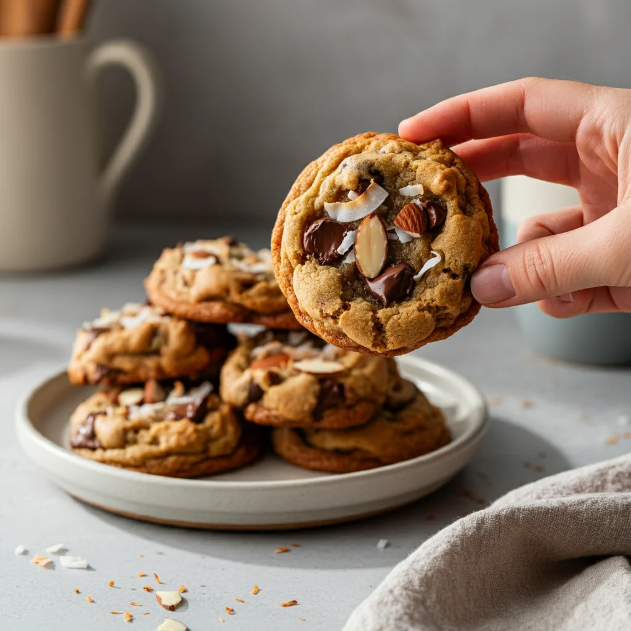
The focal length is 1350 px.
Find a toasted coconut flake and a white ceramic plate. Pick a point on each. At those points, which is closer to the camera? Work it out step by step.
Toasted coconut flake: at (358, 204), depth: about 48.5 cm
White ceramic plate: at (259, 480), depth: about 59.0 cm
Comparison: 48.5 < 59.0
Closer to the camera: toasted coconut flake
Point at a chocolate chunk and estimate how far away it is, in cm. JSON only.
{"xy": [392, 284], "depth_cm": 47.8}
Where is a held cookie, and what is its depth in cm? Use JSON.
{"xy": [384, 244], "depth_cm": 47.9}
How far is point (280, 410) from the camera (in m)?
0.570
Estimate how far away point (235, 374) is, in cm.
59.9
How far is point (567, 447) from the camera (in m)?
0.652
